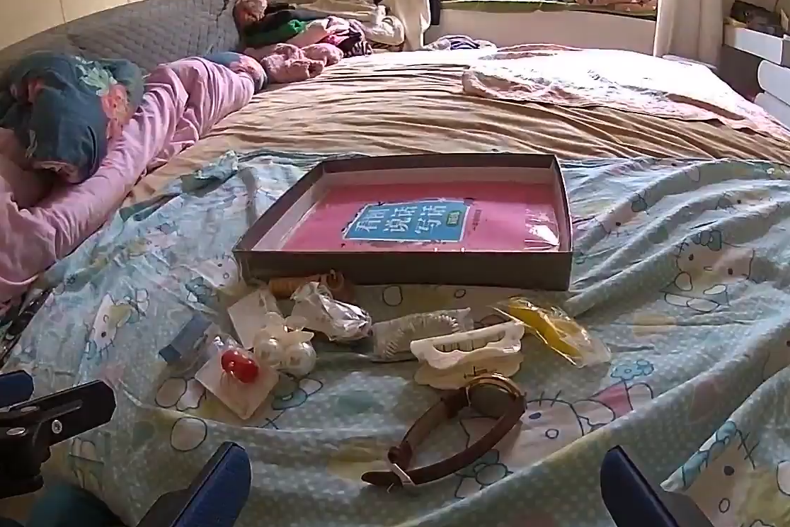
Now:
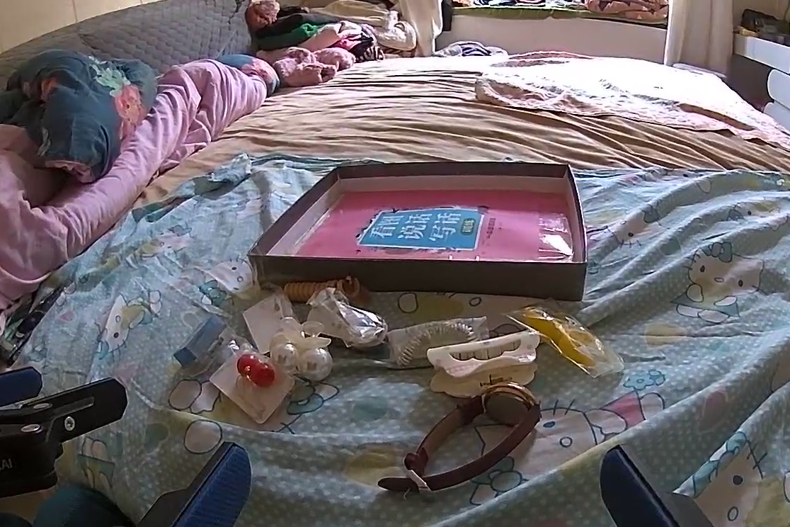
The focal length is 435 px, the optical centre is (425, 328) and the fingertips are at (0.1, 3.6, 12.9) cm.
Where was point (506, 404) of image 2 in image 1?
[491, 396]
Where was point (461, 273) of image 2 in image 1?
[446, 264]
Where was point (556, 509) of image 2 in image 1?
[543, 503]
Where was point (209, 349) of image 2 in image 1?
[194, 346]
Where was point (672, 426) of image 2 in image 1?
[660, 416]
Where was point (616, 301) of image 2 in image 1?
[603, 290]
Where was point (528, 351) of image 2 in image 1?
[513, 342]
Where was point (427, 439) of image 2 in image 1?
[411, 432]
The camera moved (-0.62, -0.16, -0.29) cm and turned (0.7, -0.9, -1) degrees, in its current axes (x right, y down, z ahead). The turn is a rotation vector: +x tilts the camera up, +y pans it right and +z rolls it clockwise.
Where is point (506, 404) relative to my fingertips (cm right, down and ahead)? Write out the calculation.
In image 1: (491, 396)
Lens distortion: small
Corrected for the turn = (491, 396) rotated by (-0.7, 0.9, 1) degrees = (497, 403)
Shift in x = 497 − 506 = -9 px, too small to triangulate
Depth by eye ≈ 25.2 cm
Right of the camera = (x − centre x) × depth ÷ focal length = (506 − 425) × 25.2 ÷ 435 = 4.7 cm
Down from the camera = (y − centre y) × depth ÷ focal length = (404 − 328) × 25.2 ÷ 435 = 4.4 cm
Offset = (right, down, depth) − fingertips = (4.7, 4.4, 25.2) − (0.1, 3.6, 12.9) = (4.6, 0.8, 12.3) cm
Between the fingers? no
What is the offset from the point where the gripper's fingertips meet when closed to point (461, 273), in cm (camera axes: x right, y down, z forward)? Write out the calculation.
In image 1: (446, 264)
Lens distortion: small
Corrected for the turn = (446, 264) rotated by (-0.7, 0.9, 1) degrees = (454, 270)
Shift in x = 454 − 461 = -7 px, too small to triangulate
Depth by eye ≈ 33.7 cm
Right of the camera = (x − centre x) × depth ÷ focal length = (461 − 425) × 33.7 ÷ 435 = 2.8 cm
Down from the camera = (y − centre y) × depth ÷ focal length = (273 − 328) × 33.7 ÷ 435 = -4.3 cm
Offset = (right, down, depth) − fingertips = (2.8, -4.3, 33.7) − (0.1, 3.6, 12.9) = (2.7, -7.9, 20.8) cm
Between the fingers? no
